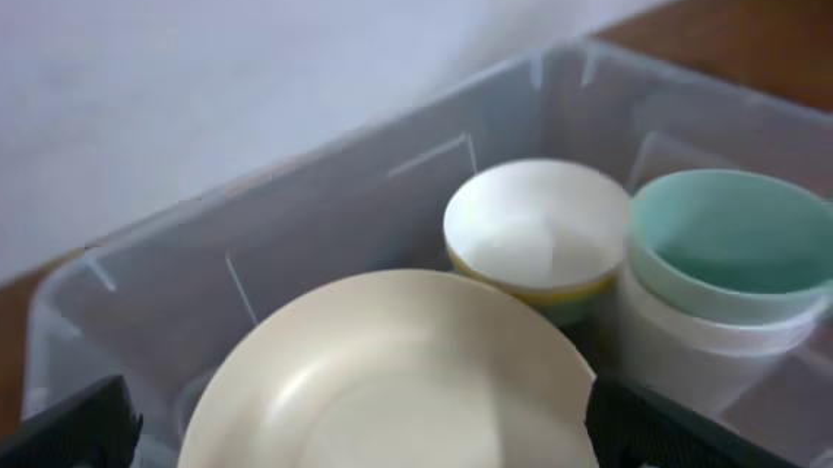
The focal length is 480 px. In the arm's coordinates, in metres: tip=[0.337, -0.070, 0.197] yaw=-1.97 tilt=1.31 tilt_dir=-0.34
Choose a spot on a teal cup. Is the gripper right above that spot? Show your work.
Teal cup: at (732, 253)
Going straight down, the gripper lands: below the image
Gap right in the image ≈ 0.159 m
Gap up in the image ≈ 0.116 m
Image right, in the arm's axes = (cos(yaw), sin(yaw)) = (cos(-1.97), sin(-1.97)) = (-0.389, -0.921)
Image up, in the arm's axes = (-sin(yaw), cos(yaw)) = (0.921, -0.389)
Move = gap right · image right + gap up · image up = 0.159 · (-0.389, -0.921) + 0.116 · (0.921, -0.389) = (0.045, -0.192) m
Goal = tip + move = (0.337, -0.070) + (0.045, -0.192) = (0.382, -0.262) m
Length of the move = √(0.045² + (-0.192)²) = 0.197 m
Lined up (within 0.02 m)? 0.197 ≥ 0.02, so no
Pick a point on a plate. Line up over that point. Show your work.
Plate: at (388, 392)
Going straight down, the gripper lands: below the image
Gap right in the image ≈ -0.025 m
Gap up in the image ≈ 0.101 m
Image right, in the arm's axes = (cos(yaw), sin(yaw)) = (cos(-1.97), sin(-1.97)) = (-0.389, -0.921)
Image up, in the arm's axes = (-sin(yaw), cos(yaw)) = (0.921, -0.389)
Move = gap right · image right + gap up · image up = -0.025 · (-0.389, -0.921) + 0.101 · (0.921, -0.389) = (0.103, -0.016) m
Goal = tip + move = (0.337, -0.070) + (0.103, -0.016) = (0.440, -0.086) m
Length of the move = √(0.103² + (-0.016)²) = 0.104 m
Already lined up (within 0.02 m)? 0.104 ≥ 0.02, so no
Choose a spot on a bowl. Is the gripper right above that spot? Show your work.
Bowl: at (537, 231)
Going straight down, the gripper lands: below the image
Gap right in the image ≈ 0.093 m
Gap up in the image ≈ 0.219 m
Image right, in the arm's axes = (cos(yaw), sin(yaw)) = (cos(-1.97), sin(-1.97)) = (-0.389, -0.921)
Image up, in the arm's axes = (-sin(yaw), cos(yaw)) = (0.921, -0.389)
Move = gap right · image right + gap up · image up = 0.093 · (-0.389, -0.921) + 0.219 · (0.921, -0.389) = (0.166, -0.171) m
Goal = tip + move = (0.337, -0.070) + (0.166, -0.171) = (0.503, -0.241) m
Length of the move = √(0.166² + (-0.171)²) = 0.238 m
Lined up (within 0.02 m)? 0.238 ≥ 0.02, so no
